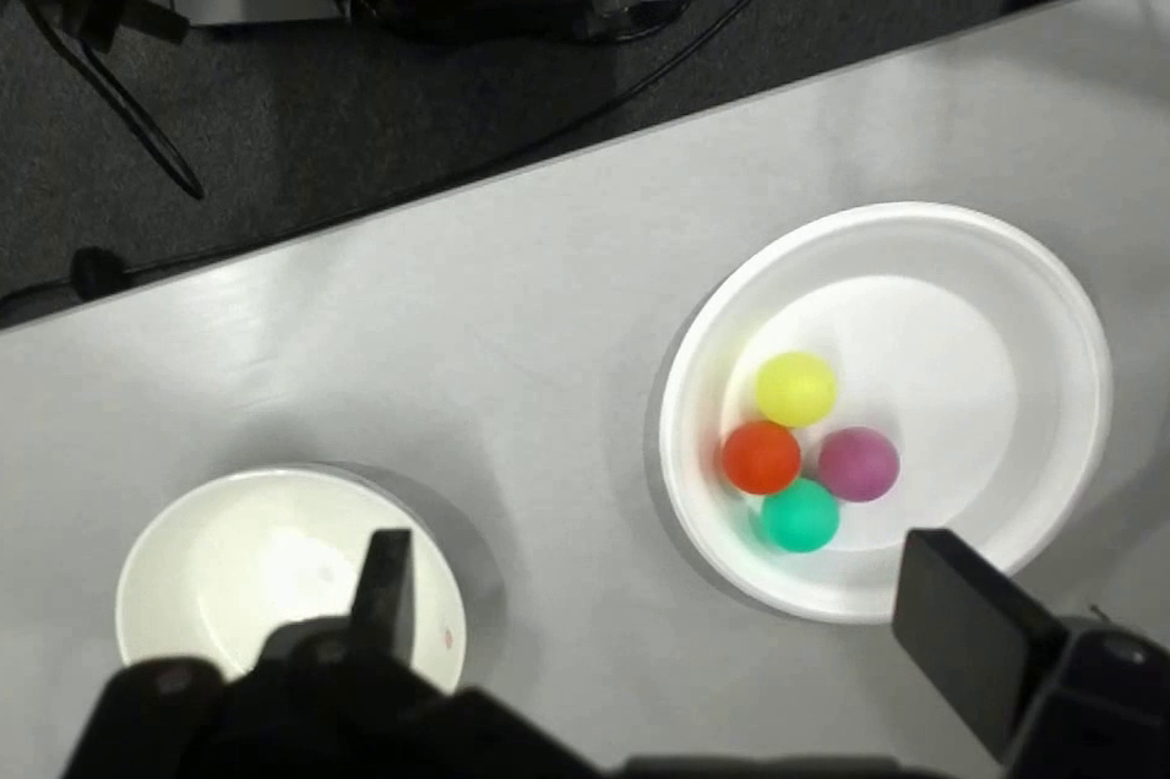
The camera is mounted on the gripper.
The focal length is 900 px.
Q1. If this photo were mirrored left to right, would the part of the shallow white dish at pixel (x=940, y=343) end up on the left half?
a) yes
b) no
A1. a)

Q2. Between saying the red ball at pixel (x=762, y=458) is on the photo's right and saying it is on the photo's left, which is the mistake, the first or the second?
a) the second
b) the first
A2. a)

